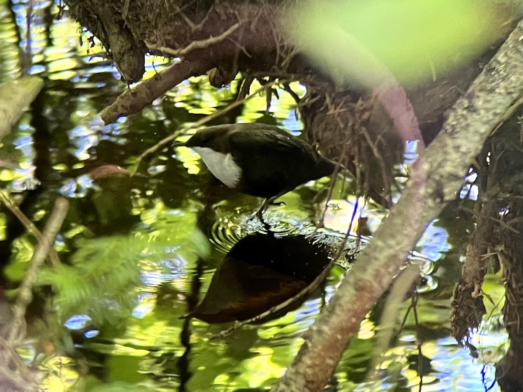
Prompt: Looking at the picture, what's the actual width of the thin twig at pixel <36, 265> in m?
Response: about 0.012 meters

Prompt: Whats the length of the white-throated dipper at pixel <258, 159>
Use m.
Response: about 0.172 meters

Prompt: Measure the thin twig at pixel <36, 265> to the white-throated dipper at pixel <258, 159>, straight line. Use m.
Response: about 0.273 meters

